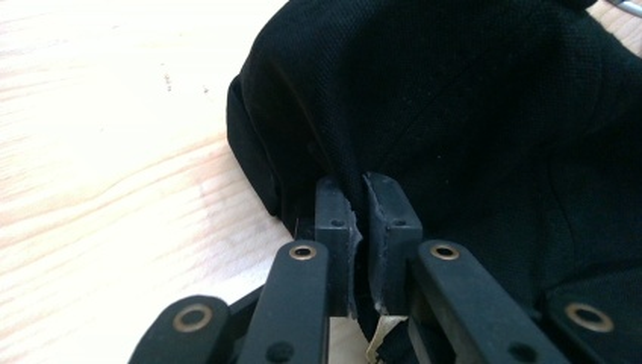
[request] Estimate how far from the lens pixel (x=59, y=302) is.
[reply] It's 14.0 centimetres away.
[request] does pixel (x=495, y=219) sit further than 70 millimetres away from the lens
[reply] yes
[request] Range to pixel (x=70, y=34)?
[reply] It's roughly 23.3 centimetres from the lens.
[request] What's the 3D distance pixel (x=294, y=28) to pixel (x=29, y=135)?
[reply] About 18.5 centimetres.
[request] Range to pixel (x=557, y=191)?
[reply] The depth is 16.2 centimetres.
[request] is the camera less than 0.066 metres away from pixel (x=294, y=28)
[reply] no
